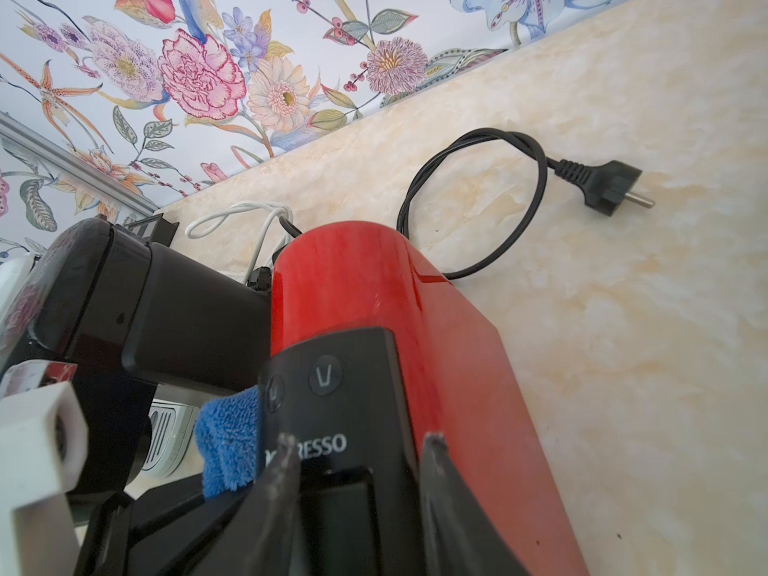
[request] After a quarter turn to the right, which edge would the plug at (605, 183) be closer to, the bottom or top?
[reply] bottom
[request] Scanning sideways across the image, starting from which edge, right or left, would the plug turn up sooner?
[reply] right
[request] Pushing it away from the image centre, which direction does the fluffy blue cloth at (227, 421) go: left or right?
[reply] left
